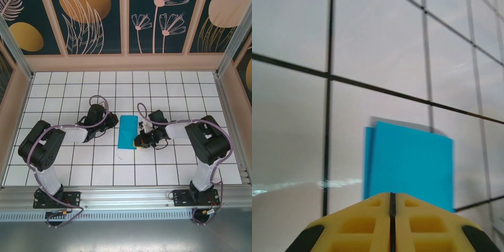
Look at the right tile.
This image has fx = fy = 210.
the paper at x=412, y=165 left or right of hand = right
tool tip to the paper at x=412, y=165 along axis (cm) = 6.6
